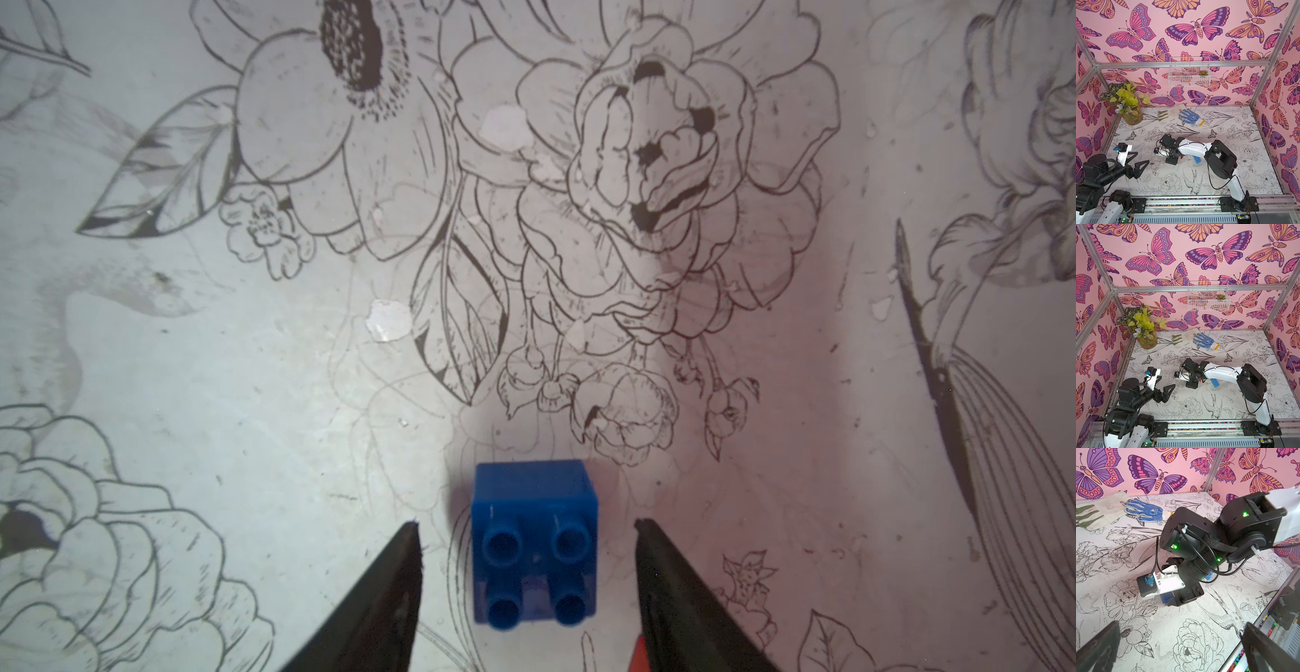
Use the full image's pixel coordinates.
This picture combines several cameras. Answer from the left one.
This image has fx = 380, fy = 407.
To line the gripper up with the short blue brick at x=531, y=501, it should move 0.0 centimeters to the right and 1.2 centimeters up.
